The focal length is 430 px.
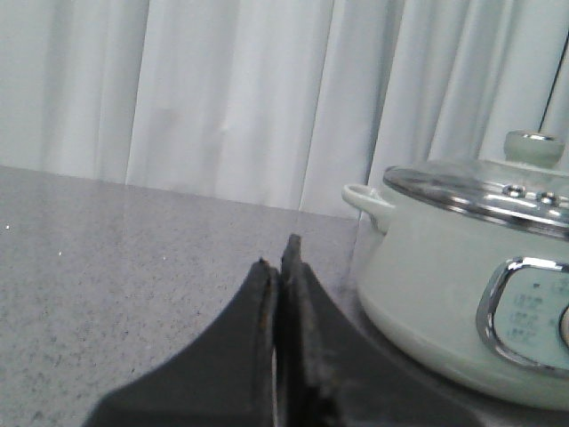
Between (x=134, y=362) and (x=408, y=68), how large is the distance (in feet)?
2.078

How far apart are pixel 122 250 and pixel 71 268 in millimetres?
70

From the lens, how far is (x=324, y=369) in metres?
0.068

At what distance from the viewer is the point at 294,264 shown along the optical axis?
124 mm

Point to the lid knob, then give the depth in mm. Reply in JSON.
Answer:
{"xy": [533, 147], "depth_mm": 366}

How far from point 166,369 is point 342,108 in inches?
28.68

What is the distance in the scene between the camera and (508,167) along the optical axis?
0.367 metres

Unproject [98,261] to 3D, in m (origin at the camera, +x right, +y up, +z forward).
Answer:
(-0.194, -0.070, 0.455)

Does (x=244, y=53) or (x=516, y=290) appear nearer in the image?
(x=516, y=290)

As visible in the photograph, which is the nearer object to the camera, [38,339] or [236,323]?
[236,323]

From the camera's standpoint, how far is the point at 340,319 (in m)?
0.090

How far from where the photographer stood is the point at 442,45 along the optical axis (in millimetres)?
750

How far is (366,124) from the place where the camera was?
773mm

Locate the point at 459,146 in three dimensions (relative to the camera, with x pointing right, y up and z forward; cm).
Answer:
(31.5, 8.6, 79.3)

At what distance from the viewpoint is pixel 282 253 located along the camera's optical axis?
0.569m

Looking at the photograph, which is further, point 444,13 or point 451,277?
point 444,13

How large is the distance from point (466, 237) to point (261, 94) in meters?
0.525

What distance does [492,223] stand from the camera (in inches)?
11.67
